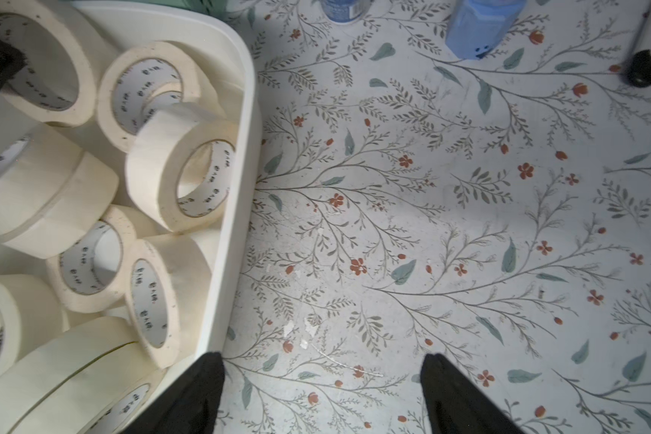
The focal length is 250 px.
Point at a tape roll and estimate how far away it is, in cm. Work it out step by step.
Pixel: (153, 77)
Opposite edges: (97, 111), (203, 73)
Size in the image = √((203 - 97)² + (111 - 73)²) = 113 px
Real size ≈ 12.1 cm
Distance from the camera = focal length × real size / size in the image = 250 × 12.1 / 113 = 26.8 cm
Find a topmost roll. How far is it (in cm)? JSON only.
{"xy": [50, 90], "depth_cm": 28.6}
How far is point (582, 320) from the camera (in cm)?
25.6
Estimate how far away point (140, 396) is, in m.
0.275
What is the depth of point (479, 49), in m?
0.288
